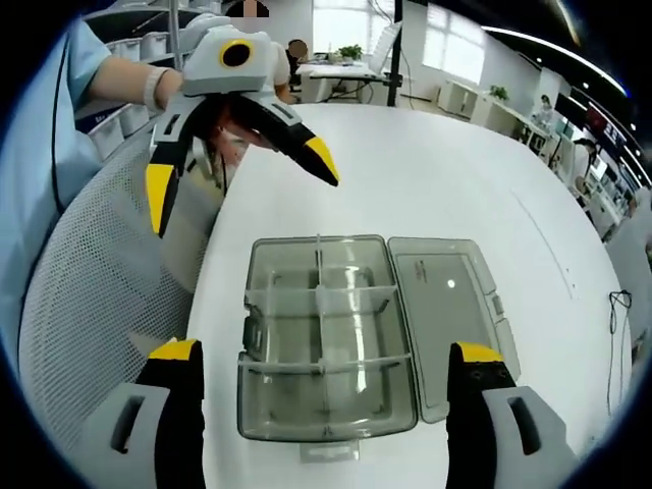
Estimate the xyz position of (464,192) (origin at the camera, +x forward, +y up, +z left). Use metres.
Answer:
(0.310, 0.099, -0.237)

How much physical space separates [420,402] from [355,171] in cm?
31.7

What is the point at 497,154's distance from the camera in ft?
1.49

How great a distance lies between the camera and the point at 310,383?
0.493 feet

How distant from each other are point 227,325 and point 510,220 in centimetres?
44.4

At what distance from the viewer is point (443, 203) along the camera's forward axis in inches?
11.28

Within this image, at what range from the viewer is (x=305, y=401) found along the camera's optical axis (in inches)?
5.52

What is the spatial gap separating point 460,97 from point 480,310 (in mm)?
4678

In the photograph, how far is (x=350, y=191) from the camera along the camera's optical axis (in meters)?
0.30

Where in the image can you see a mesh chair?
(102,285)

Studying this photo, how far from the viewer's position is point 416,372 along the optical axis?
0.12 meters

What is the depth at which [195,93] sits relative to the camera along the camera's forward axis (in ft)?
0.37

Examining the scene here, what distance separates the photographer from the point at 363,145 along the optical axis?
1.276ft

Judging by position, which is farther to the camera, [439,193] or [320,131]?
[320,131]

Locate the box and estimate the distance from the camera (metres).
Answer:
(326,420), 0.131 metres

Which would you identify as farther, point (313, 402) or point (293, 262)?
point (293, 262)

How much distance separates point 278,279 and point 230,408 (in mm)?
134

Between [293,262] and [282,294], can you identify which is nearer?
[282,294]

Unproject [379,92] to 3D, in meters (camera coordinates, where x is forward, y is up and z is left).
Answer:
(1.400, 1.300, -0.433)
